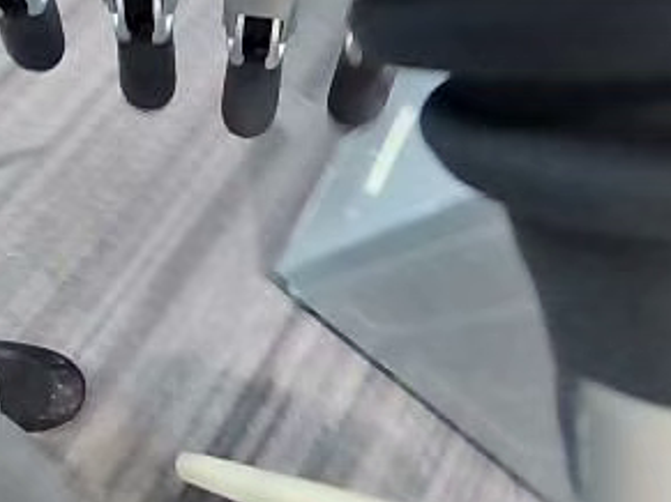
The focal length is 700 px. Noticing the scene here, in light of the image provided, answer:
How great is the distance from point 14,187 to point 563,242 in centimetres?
60.2

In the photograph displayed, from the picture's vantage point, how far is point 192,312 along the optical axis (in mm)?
644

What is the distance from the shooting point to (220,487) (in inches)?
19.23

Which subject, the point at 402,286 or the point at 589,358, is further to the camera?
the point at 402,286

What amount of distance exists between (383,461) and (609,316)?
2.204 ft

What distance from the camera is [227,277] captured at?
2.183ft

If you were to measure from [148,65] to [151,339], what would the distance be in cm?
49.9

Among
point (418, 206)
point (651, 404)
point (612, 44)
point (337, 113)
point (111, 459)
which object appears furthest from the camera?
point (111, 459)

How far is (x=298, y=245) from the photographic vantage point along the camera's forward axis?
2.114 feet

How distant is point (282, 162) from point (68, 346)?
0.895 feet

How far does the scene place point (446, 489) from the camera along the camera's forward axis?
2.435 ft

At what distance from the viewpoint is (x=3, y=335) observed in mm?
567

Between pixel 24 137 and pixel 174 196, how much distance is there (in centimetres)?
14.4

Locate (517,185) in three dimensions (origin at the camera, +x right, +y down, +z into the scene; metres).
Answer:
(0.016, -0.006, 0.064)

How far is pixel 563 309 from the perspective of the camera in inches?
2.96

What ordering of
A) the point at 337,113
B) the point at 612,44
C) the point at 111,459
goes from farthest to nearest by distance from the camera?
the point at 111,459, the point at 337,113, the point at 612,44

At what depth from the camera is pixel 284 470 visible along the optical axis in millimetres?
663

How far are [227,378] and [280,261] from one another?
0.386ft

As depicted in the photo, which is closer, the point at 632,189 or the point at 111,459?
the point at 632,189

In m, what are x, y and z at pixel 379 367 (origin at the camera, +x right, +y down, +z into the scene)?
(0.043, 0.115, 0.714)

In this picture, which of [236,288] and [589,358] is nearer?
[589,358]

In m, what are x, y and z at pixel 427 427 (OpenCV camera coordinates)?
(0.093, 0.179, 0.744)

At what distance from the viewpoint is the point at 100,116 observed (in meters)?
0.63
